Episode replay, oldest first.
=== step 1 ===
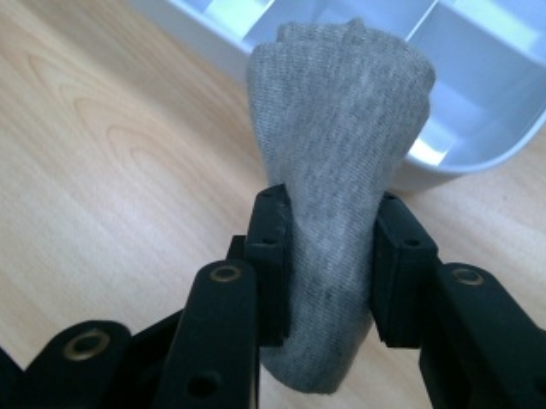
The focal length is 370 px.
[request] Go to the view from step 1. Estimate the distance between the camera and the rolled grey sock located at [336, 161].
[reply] about 8.1 cm
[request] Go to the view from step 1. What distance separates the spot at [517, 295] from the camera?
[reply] about 19.6 cm
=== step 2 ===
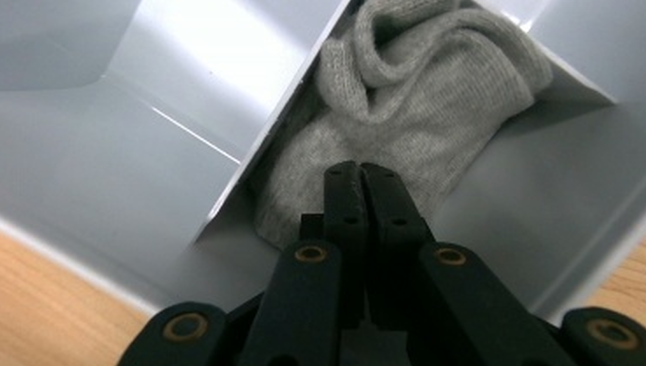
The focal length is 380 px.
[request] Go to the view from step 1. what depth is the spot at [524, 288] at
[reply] about 19.6 cm
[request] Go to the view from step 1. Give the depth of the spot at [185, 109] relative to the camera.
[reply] about 23.2 cm
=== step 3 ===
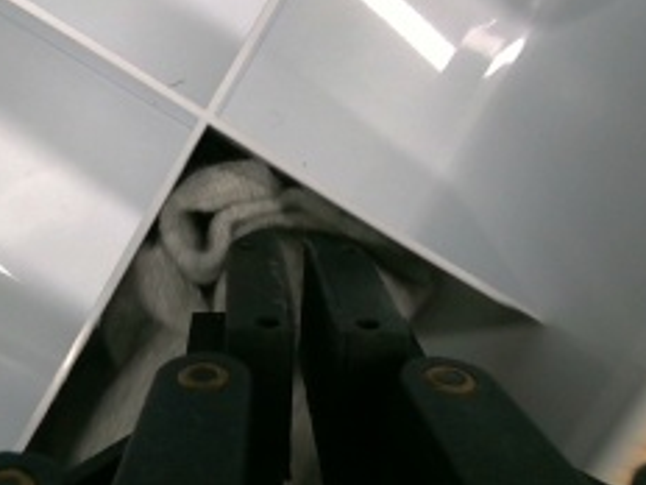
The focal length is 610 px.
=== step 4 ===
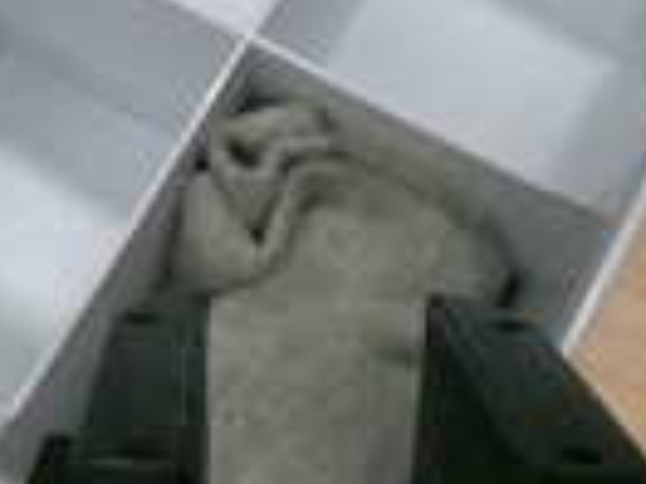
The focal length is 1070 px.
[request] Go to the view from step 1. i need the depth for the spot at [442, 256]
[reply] about 20.4 cm
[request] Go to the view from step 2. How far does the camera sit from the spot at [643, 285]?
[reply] about 15.1 cm
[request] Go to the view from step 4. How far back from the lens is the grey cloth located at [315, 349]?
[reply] about 16.7 cm
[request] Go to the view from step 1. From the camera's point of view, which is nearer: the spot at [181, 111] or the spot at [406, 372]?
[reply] the spot at [406, 372]
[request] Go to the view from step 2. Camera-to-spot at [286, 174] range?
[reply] about 10.1 cm
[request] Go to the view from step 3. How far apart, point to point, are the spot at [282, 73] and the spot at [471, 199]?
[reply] about 4.9 cm
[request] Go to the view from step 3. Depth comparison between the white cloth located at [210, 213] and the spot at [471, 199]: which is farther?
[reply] the spot at [471, 199]
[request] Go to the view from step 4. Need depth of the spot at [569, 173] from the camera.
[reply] about 22.0 cm
